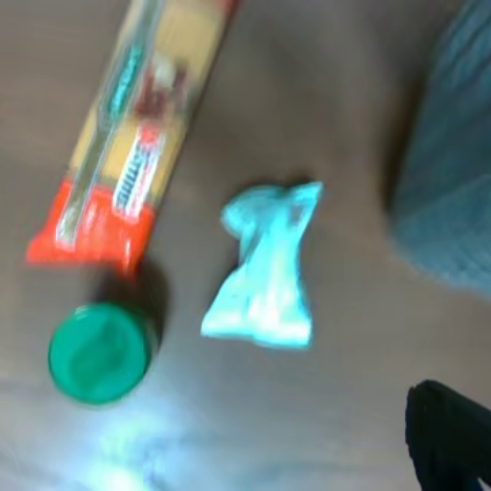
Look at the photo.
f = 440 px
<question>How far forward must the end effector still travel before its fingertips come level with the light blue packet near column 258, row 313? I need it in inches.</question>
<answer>Something like 8.3 inches.</answer>
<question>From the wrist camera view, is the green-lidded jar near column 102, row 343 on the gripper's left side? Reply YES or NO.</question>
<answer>YES</answer>
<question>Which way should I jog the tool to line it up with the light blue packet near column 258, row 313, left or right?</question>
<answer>Pretty sure it's right.</answer>
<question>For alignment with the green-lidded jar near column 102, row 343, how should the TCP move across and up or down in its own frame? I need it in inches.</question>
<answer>Aligning the claw with the green-lidded jar near column 102, row 343 in gripper coordinates takes 2.2 inches to the left and 4.5 inches down.</answer>
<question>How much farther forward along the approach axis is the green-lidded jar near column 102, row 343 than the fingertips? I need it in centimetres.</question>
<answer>That'd be 16.3 centimetres.</answer>
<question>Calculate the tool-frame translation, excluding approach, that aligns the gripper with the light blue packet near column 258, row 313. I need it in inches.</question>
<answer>Shift 2.1 inches to the right and 4.8 inches down.</answer>
